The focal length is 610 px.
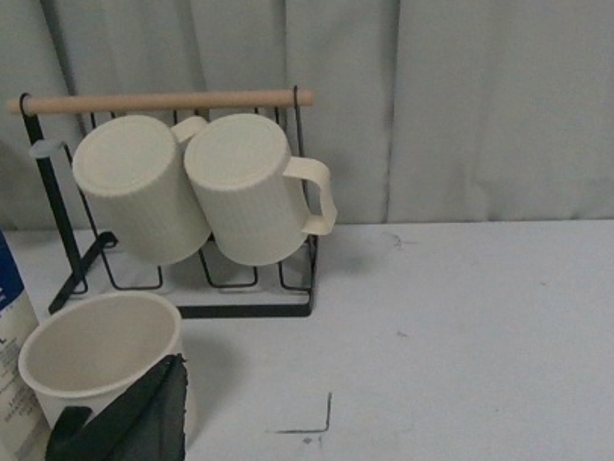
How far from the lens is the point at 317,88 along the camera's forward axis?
0.531m

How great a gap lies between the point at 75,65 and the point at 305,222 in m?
0.268

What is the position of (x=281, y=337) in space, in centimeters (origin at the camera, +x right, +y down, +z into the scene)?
(-2.0, 8.7, 49.9)

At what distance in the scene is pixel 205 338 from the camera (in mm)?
505

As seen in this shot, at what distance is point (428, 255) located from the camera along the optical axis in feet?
1.904

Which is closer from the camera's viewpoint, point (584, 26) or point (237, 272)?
point (584, 26)

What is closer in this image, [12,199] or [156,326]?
[156,326]

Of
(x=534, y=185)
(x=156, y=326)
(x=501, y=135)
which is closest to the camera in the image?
(x=156, y=326)

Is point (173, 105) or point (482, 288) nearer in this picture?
point (173, 105)

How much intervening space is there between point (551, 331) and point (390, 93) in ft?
0.811

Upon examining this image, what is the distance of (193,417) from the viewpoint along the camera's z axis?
16.65 inches

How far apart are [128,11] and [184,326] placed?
0.268 m

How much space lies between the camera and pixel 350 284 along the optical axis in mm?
551

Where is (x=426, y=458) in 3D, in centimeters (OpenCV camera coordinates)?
(7.8, 14.8, 38.6)

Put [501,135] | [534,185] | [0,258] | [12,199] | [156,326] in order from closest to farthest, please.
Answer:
[0,258] < [156,326] < [501,135] < [534,185] < [12,199]

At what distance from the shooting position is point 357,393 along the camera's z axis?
440 millimetres

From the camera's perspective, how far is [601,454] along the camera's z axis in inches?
14.79

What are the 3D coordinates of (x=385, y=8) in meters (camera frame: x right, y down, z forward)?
(0.066, -0.185, 0.497)

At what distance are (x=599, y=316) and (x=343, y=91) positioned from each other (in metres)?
0.293

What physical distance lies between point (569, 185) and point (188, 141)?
14.62 inches

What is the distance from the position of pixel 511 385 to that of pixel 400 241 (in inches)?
8.20

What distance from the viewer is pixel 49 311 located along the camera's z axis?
0.540 metres

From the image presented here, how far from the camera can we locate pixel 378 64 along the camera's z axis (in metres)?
0.522
